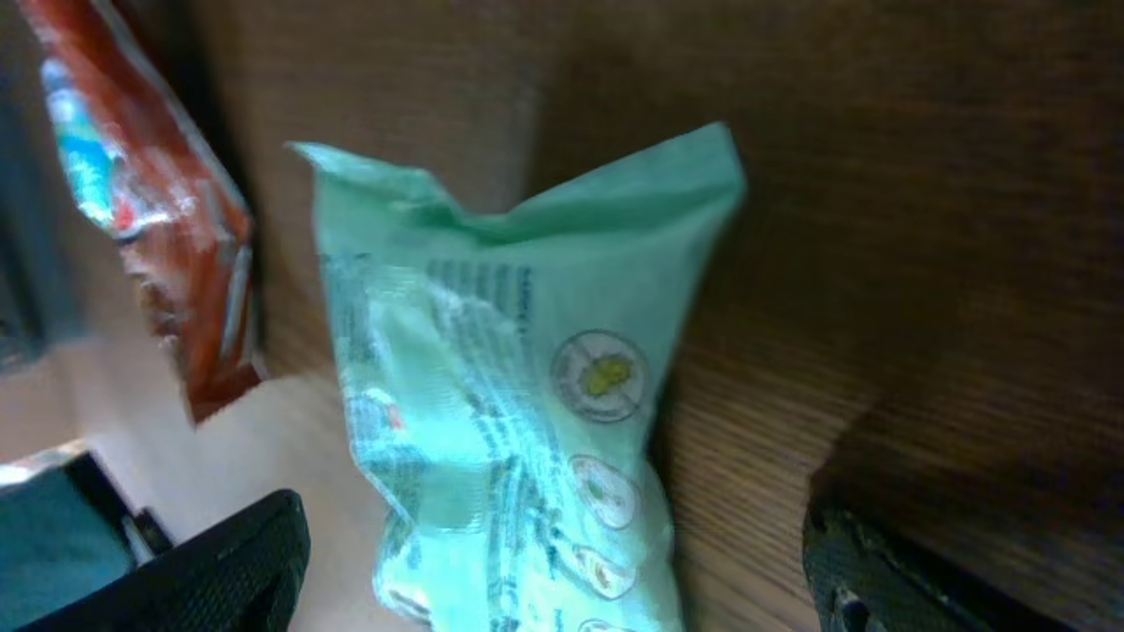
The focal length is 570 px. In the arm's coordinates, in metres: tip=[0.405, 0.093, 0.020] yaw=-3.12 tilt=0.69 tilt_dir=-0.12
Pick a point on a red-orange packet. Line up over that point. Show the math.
Red-orange packet: pixel (153, 190)
Spot straight below the gripper: (603, 484)
Error right in the image ~ -0.190 m
Error up in the image ~ 0.038 m
Image right, in the arm's axes = (cos(yaw), sin(yaw)) = (cos(-3.12), sin(-3.12)) = (-1.000, -0.022)
Image up, in the arm's axes = (-sin(yaw), cos(yaw)) = (0.022, -1.000)
Move = error right * image right + error up * image up = -0.190 * (-1.000, -0.022) + 0.038 * (0.022, -1.000) = (0.191, -0.034) m
Target = tip + move = (0.405, 0.093) + (0.191, -0.034) = (0.596, 0.059) m
Distance to move = sqrt(0.191**2 + (-0.034)**2) = 0.194 m
Lined up before the move (within 0.02 m)? 0.194 >= 0.02, so no
